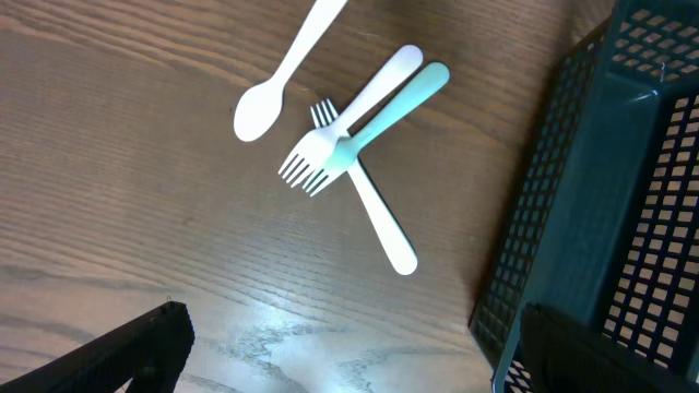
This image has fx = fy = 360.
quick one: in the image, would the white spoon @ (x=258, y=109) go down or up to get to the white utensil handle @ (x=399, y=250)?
down
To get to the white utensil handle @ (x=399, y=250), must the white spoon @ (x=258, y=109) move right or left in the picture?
right
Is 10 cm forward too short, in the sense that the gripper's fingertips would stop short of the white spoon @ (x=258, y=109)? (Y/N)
Y
